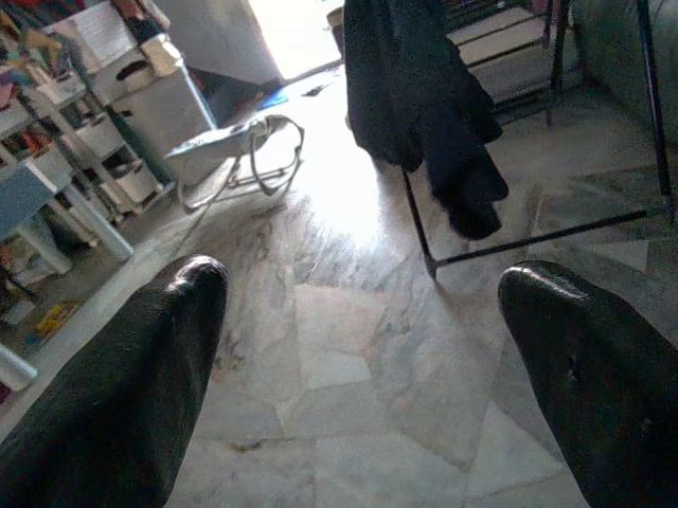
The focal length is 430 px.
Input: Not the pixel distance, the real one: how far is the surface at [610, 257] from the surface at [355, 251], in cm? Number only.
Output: 66.8
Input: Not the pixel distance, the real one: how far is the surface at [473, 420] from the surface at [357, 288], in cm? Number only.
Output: 48.9
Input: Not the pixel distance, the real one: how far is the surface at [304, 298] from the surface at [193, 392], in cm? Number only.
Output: 116.4
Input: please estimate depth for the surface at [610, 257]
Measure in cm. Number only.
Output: 95.4
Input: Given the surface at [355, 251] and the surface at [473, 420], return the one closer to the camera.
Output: surface at [473, 420]
